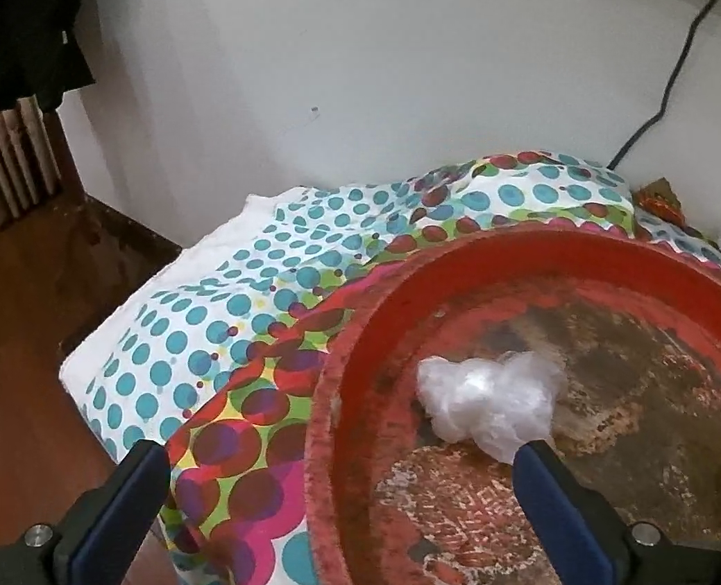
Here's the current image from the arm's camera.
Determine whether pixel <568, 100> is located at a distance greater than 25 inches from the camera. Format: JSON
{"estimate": false}
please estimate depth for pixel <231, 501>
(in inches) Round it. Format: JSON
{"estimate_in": 7}
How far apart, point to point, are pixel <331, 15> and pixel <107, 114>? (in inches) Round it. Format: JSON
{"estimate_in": 39}
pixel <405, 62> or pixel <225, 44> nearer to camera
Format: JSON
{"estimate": "pixel <405, 62>"}
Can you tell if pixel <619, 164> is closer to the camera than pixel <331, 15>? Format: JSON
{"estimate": true}
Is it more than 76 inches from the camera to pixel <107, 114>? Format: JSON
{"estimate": false}
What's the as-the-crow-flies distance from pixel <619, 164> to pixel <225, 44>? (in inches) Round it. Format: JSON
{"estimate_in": 27}
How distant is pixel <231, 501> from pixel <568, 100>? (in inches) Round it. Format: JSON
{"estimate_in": 19}
